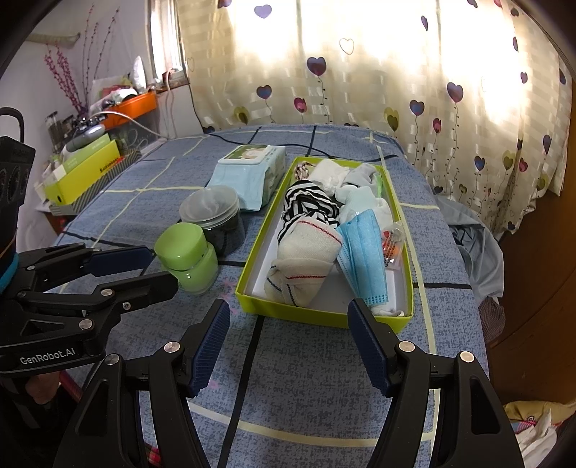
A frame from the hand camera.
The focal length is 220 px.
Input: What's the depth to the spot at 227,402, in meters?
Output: 0.139m
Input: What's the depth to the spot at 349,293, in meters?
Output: 0.208m
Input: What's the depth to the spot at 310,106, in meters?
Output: 0.571m
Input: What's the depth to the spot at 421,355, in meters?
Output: 0.065m
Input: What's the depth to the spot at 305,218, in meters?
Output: 0.186m
